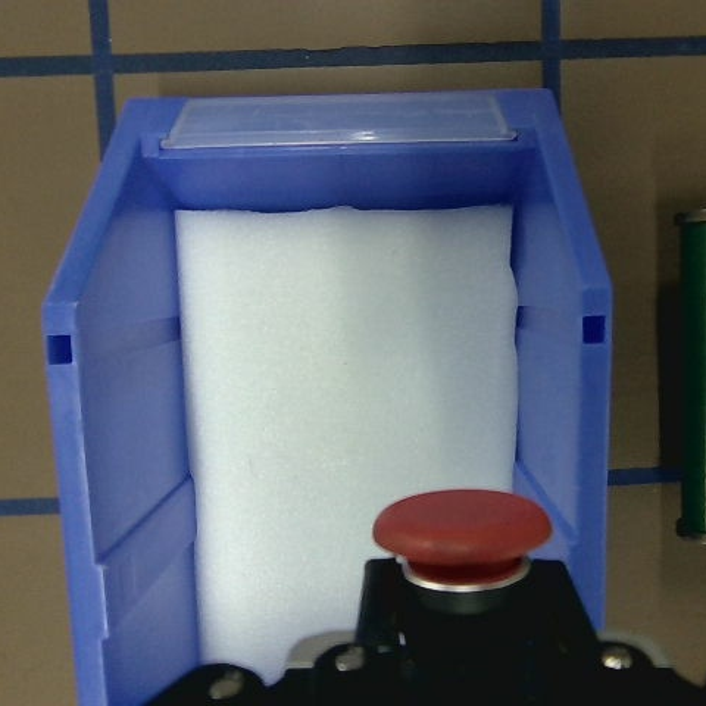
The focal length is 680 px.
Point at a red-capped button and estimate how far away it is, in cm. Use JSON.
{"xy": [462, 537], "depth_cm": 13.4}
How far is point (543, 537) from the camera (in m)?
0.14
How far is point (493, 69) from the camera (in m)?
0.37
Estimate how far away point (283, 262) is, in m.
0.34
